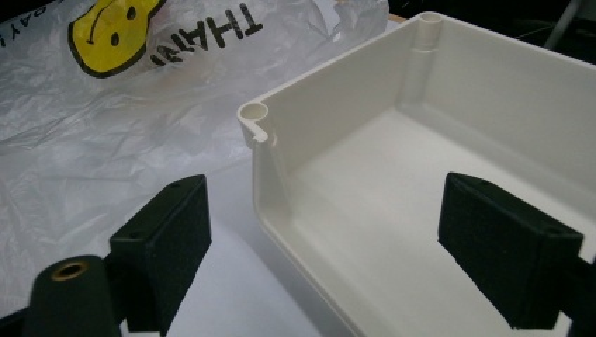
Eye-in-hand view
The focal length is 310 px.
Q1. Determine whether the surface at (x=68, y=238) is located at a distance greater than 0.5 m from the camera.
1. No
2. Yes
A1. 1. No

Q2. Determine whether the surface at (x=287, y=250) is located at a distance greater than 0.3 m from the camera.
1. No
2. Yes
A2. 1. No

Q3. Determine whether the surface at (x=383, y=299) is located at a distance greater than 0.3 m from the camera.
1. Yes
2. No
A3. 2. No

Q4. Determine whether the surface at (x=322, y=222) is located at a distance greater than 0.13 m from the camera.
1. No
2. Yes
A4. 2. Yes

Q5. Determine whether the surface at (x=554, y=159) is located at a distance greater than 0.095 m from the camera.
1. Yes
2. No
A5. 1. Yes

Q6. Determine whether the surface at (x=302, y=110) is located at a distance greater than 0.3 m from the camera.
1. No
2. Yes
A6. 1. No

